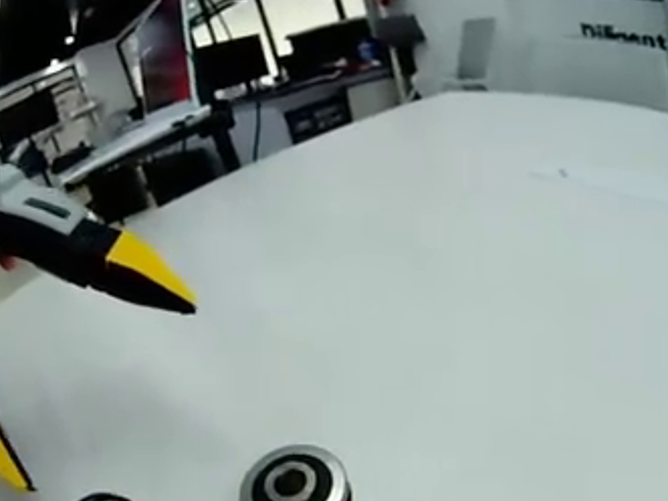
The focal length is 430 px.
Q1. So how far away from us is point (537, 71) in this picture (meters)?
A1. About 1.522 m.

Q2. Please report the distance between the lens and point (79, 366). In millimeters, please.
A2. About 267 mm.

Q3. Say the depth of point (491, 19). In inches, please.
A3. About 65.6 in.

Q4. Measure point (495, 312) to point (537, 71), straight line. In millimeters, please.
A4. About 1687 mm.

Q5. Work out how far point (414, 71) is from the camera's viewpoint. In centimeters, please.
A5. About 210.0 cm.

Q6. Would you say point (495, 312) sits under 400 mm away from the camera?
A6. Yes.

